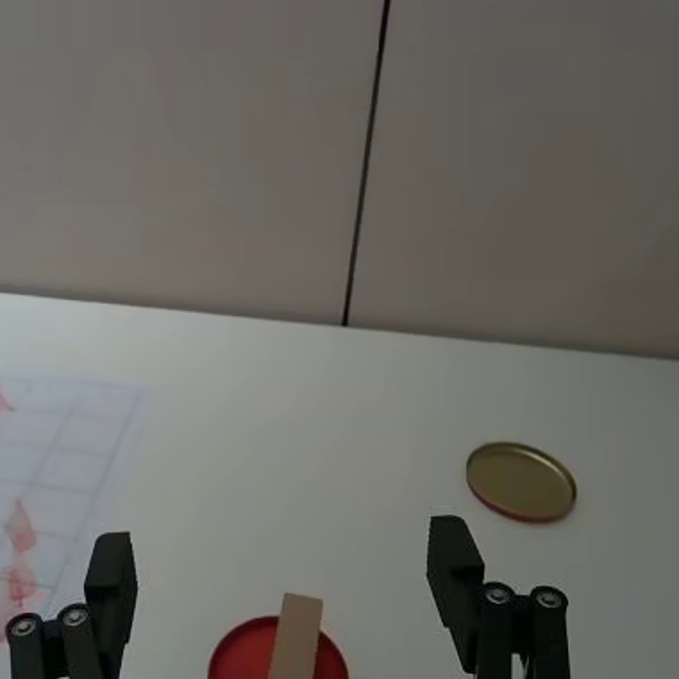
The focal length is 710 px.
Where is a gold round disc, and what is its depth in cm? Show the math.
Pixel: (520, 481)
Endpoints: (466, 464), (573, 500)
Apparent span = √((573 - 466)² + (500 - 464)²) = 113 px
Real span ≈ 6.6 cm
Depth = focal length · real span / apparent span = 710 · 6.6 / 113 = 41.5 cm
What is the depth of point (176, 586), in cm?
36.6
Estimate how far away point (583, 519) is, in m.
0.419
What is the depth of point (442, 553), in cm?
16.6
